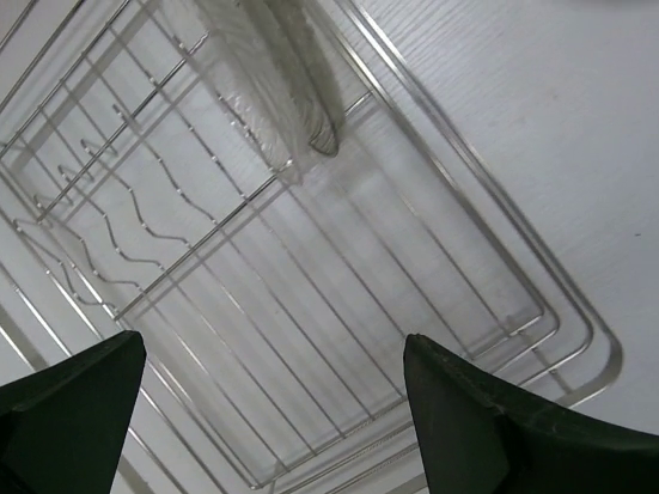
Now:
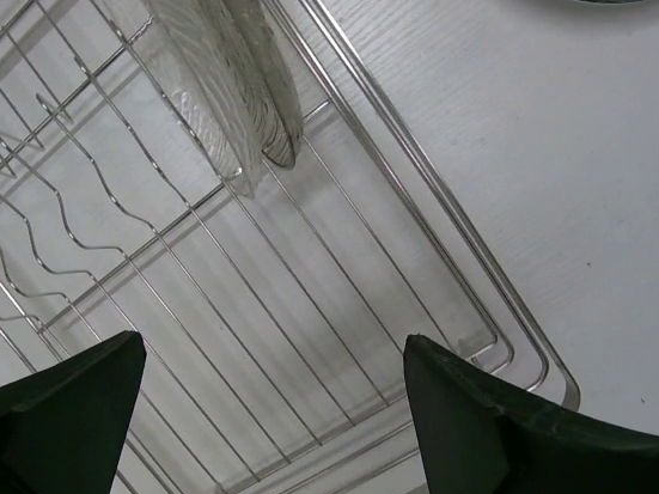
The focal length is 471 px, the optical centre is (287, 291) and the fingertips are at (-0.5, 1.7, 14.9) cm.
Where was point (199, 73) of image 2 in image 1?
[252, 73]
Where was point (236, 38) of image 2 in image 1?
[282, 43]
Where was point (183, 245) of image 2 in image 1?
[242, 235]
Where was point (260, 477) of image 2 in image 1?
[317, 452]
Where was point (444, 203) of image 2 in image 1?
[485, 184]
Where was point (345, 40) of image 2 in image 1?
[381, 36]
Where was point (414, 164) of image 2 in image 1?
[453, 148]
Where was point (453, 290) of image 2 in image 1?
[499, 266]
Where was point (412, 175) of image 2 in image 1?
[452, 158]
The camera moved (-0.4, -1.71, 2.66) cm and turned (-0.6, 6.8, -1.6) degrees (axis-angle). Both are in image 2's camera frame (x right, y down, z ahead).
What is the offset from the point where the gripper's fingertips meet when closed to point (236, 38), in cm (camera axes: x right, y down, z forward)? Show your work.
In image 1: (282, 43)
Lens distortion: small
Corrected for the turn = (282, 43) rotated by (0.6, -6.8, 1.6) degrees = (233, 34)
Shift in y = 34 − 38 = -4 px, too small to triangulate
Depth by eye ≈ 18.6 cm
Right of the camera = (x − centre x) × depth / focal length = (236 − 287) × 18.6 / 471 = -2.0 cm
Down from the camera = (y − centre y) × depth / focal length = (38 − 291) × 18.6 / 471 = -10.0 cm
Offset = (right, down, depth) − fingertips = (-2.0, -10.0, 18.6) − (-0.5, 1.7, 14.9) = (-1.5, -11.7, 3.7) cm
Would closing now pinch that exact spot? no
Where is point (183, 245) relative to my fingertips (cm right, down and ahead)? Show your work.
In image 1: (242, 235)
Lens distortion: small
Corrected for the turn = (242, 235) rotated by (0.6, -6.8, 1.6) degrees = (186, 227)
Shift in y = 227 − 245 = -18 px
Pixels from centre = 227 − 291 = -64 px
Depth = (focal length × move down − pixels from centre × move ahead) / shift = (471 × (-1.71) − (-64) × 2.66) / (-18) = (-805.41 − (-170.24)) / (-18) = -635.17 / (-18) = 35.3 cm
Right of the camera = (x − centre x) × depth / focal length = (183 − 287) × 35.3 / 471 = -7.8 cm
Down from the camera = (y − centre y) × depth / focal length = (245 − 291) × 35.3 / 471 = -3.4 cm
Offset = (right, down, depth) − fingertips = (-7.8, -3.4, 35.3) − (-0.5, 1.7, 14.9) = (-7.3, -5.1, 20.4) cm
Would closing now pinch that exact spot? no
